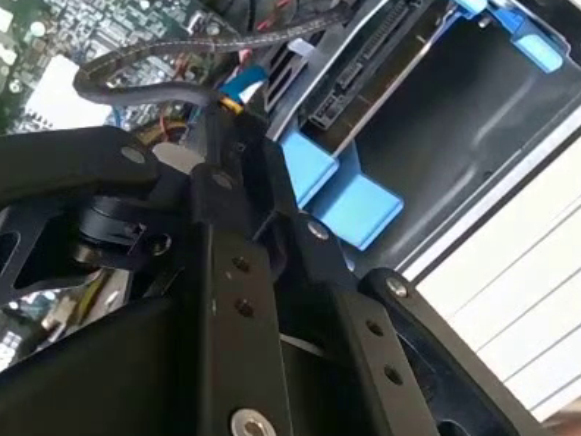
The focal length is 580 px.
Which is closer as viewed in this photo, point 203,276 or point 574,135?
point 203,276

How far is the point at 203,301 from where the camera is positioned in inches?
3.29

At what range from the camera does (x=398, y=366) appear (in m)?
0.091

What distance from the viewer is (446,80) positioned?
28.6 cm

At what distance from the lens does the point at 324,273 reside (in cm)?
11.5

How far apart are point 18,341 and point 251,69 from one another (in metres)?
0.297

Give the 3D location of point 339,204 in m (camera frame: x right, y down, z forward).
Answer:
(0.018, -0.005, 0.225)

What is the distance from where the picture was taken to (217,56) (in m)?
0.330

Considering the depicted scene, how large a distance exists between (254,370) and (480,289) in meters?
0.390

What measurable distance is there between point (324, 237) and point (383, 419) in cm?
5.5

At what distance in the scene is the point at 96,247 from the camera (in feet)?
0.350

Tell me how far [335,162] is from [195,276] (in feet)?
0.426

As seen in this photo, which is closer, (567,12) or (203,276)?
(203,276)

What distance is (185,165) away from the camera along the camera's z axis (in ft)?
0.422

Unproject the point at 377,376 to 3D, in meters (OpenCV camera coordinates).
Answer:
(0.012, 0.022, 0.086)

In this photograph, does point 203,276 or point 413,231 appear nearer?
point 203,276

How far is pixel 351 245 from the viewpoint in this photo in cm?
23.7
